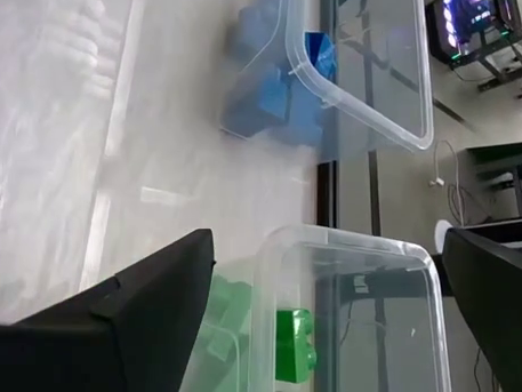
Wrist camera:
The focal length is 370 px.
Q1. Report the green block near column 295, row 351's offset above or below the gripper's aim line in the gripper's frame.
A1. down by 20.1 centimetres

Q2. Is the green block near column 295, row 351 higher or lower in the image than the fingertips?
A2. lower

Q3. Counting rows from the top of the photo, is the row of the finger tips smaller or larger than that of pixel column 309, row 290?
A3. smaller

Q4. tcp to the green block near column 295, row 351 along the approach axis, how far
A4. roughly 16.7 centimetres

